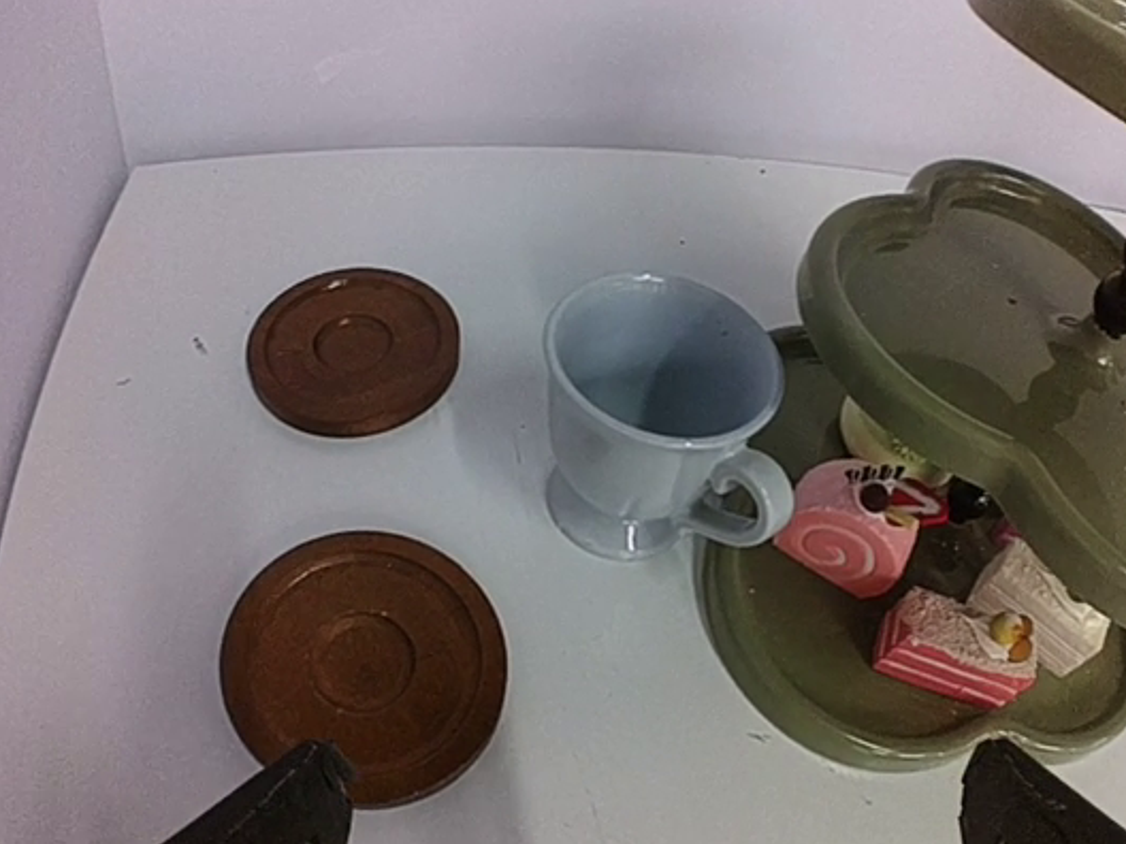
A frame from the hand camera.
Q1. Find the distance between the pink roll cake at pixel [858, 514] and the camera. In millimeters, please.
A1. Roughly 287mm.

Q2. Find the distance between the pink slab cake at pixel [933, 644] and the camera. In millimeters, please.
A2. Roughly 269mm.

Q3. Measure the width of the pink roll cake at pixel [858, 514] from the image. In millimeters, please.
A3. Close to 58mm.

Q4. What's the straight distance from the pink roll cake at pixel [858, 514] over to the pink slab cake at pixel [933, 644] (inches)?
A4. Somewhere around 2.5in.

